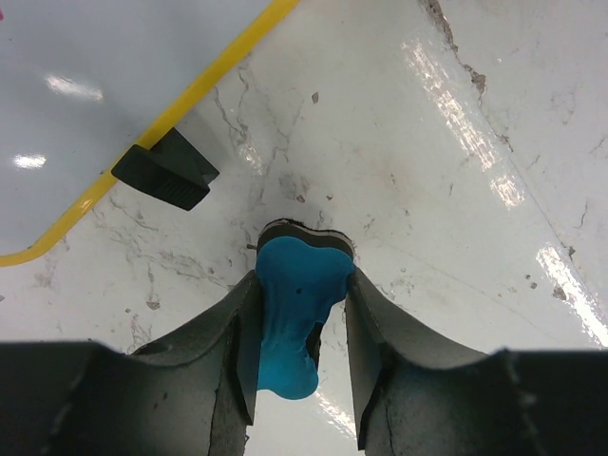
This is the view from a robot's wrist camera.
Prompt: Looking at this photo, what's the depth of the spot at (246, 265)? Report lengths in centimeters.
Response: About 17.7 cm.

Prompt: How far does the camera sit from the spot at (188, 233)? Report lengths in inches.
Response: About 6.8 in.

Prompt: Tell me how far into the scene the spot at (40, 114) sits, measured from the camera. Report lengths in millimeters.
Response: About 153 mm.

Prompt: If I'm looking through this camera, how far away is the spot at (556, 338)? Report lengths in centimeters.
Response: About 18.9 cm.

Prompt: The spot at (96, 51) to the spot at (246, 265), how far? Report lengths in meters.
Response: About 0.107 m.

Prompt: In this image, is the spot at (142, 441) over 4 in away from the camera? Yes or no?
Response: No.

